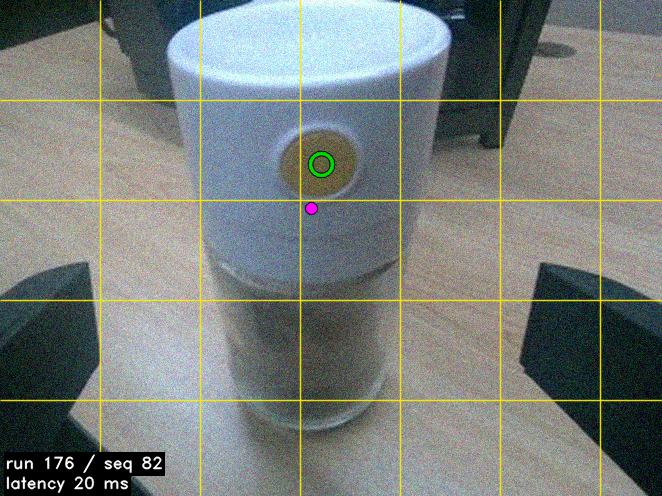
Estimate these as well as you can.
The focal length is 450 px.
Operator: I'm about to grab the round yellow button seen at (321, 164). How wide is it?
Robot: 1.4 cm
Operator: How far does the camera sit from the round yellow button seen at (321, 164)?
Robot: 8.3 cm
